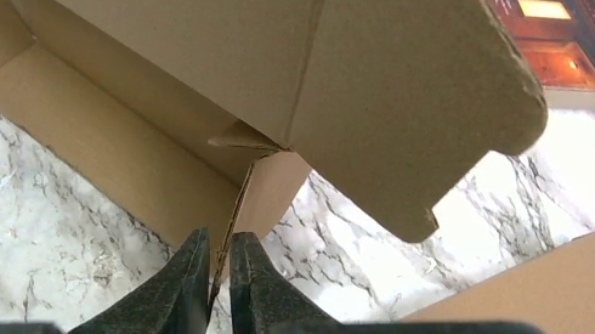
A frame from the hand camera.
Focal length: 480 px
Question: Is the paper box at (x=571, y=293) leftward or rightward of the gripper?
Answer: Right

Question: does the dark red-brown rectangular paperback book at (x=562, y=17) fall within 6 in of gripper tips
Answer: No

Question: In the direction the gripper is pointing, how far off is the paper box at (x=571, y=293)?
Answer: 1.1 in

